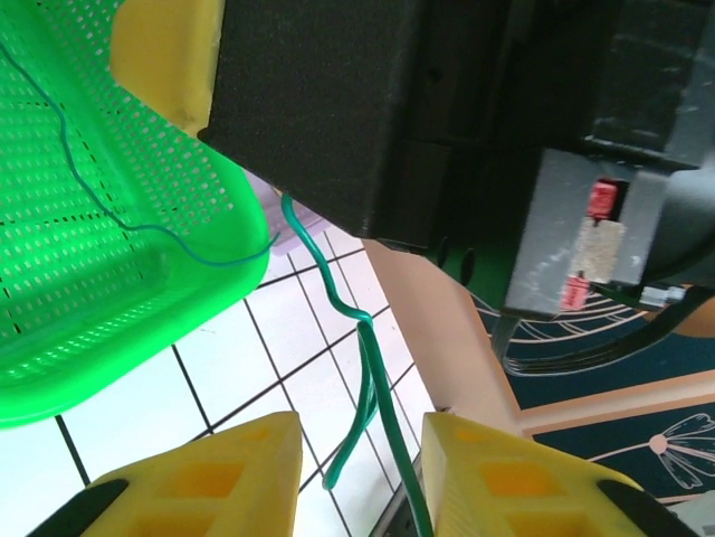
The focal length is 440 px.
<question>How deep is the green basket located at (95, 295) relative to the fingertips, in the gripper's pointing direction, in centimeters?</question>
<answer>Approximately 21.7 centimeters</answer>
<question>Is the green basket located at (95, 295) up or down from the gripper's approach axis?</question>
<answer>Down</answer>
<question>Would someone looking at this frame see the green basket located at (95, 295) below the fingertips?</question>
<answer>No</answer>
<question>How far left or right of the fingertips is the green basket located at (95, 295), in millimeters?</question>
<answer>198 millimeters to the left</answer>
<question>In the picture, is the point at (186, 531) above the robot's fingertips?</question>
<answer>No</answer>
